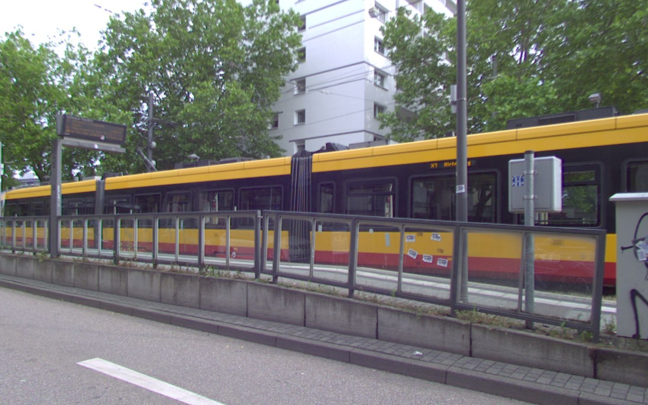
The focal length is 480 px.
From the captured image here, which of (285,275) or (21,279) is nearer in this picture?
(285,275)

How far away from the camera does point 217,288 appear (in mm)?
6706

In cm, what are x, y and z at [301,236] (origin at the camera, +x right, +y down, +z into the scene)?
(-65, 93, 1340)

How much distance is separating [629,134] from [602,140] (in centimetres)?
40

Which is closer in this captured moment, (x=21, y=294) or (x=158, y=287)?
(x=158, y=287)

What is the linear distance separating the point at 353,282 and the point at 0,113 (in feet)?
132

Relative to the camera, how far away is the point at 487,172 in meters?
10.6

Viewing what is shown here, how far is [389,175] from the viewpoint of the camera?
11.9m

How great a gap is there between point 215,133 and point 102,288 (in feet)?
88.4

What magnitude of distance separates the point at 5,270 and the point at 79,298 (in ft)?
15.7

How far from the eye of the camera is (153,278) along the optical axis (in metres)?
7.61

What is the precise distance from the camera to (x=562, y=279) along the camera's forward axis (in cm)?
979

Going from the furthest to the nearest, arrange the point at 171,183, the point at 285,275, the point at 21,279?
1. the point at 171,183
2. the point at 21,279
3. the point at 285,275

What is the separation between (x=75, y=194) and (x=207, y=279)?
17213 millimetres

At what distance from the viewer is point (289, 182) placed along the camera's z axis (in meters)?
13.7

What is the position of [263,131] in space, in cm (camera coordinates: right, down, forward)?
(-496, -559, 3846)

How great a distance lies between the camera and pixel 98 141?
10905mm

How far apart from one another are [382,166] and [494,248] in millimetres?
3188

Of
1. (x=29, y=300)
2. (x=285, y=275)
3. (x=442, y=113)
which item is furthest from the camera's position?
(x=442, y=113)

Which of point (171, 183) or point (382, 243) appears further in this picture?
point (171, 183)

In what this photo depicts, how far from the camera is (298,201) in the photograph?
13.5m

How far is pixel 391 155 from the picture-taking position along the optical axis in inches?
467

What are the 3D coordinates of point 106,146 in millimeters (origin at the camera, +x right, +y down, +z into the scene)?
(-5311, -1341, 11161)
